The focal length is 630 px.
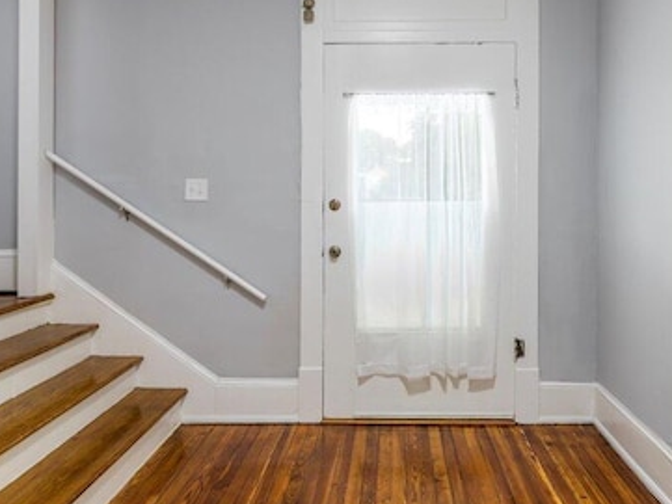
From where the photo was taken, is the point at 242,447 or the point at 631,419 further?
the point at 242,447

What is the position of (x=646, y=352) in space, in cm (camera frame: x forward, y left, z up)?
(244, -127, -42)

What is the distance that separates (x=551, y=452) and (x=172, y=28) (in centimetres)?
281

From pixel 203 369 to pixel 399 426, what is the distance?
3.45 ft

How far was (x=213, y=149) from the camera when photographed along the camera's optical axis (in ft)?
11.1

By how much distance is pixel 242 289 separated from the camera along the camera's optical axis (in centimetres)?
341

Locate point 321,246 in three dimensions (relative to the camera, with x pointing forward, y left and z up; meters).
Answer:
(3.29, 0.06, 0.03)

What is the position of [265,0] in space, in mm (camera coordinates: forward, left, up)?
(3259, 358, 1301)

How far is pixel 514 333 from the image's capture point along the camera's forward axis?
3.17m

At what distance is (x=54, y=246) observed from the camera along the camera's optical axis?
3.54 metres

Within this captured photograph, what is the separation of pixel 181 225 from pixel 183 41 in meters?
0.96

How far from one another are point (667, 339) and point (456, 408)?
1262mm

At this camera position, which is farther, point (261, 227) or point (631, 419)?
point (261, 227)

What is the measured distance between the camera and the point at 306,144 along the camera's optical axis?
3255 millimetres

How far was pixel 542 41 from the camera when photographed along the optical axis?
303cm

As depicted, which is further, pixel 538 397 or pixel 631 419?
pixel 538 397

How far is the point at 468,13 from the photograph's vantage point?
10.1 feet

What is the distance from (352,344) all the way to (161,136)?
4.82 ft

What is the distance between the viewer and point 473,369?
3.18 meters

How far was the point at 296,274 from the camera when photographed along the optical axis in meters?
3.35

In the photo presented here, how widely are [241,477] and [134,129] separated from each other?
6.00 ft
